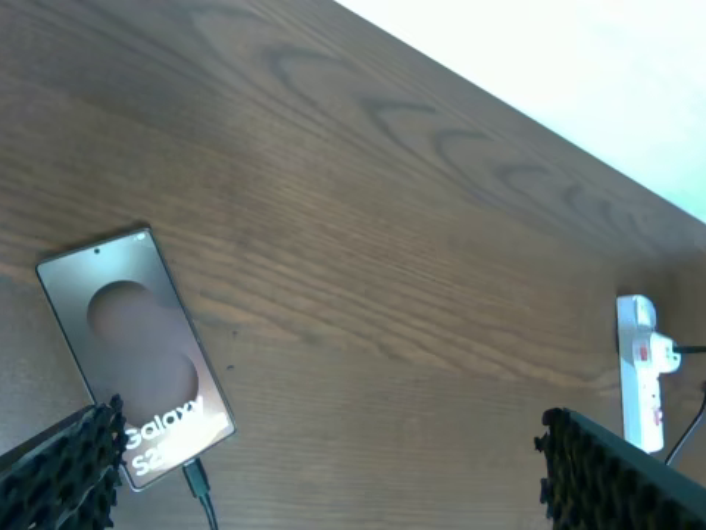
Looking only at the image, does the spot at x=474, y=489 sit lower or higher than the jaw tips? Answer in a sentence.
The spot at x=474, y=489 is lower in the image.
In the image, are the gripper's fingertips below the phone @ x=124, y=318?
Yes.
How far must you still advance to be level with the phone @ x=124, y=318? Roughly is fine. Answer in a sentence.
The approach-axis offset between the TCP and the phone is 20cm.
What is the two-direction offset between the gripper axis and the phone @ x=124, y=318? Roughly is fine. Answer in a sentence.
The sideways and vertical offset from the gripper's axis to the phone @ x=124, y=318 is 15cm left and 10cm down.
